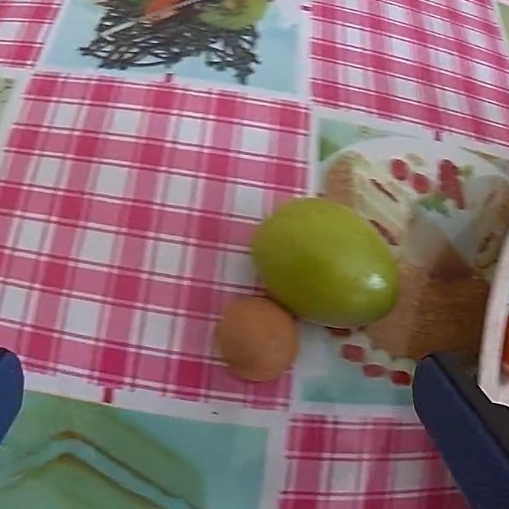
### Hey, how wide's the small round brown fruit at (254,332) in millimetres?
28 mm.

